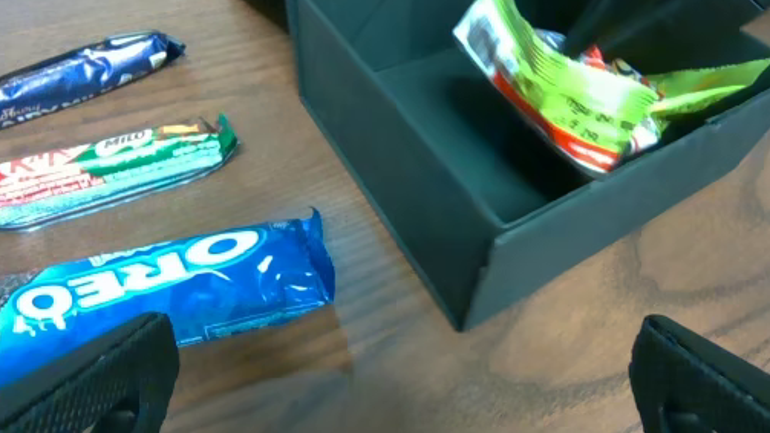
the blue Oreo packet @ 234,279 forward separation from the gripper tips along the tool axis - 3.4 in.
the dark-blue glossy plastic snack packet @ 65,80 along-axis offset from the fingertips - 8.3 in.
the blue Oreo packet @ 234,279 left-right relation to gripper - Left.
lateral gap from the fingertips to the dark-blue glossy plastic snack packet @ 65,80 - 7.8 in left.
the green packet @ 48,187 side relative to gripper (left/right) - Left.
